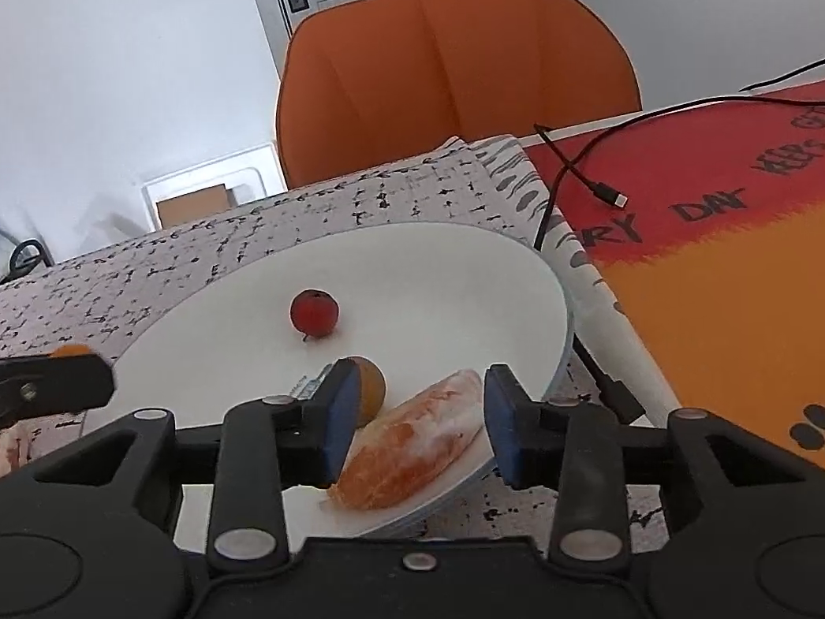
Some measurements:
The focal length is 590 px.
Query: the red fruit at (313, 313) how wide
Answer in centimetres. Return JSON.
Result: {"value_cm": 2.4}
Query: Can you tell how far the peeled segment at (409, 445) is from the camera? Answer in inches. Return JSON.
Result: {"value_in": 7.2}
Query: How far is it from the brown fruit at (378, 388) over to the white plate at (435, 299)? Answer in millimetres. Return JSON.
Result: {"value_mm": 64}
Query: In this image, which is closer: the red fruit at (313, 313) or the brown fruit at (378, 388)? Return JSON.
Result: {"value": "brown fruit"}
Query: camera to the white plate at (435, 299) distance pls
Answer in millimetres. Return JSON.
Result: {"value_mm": 277}
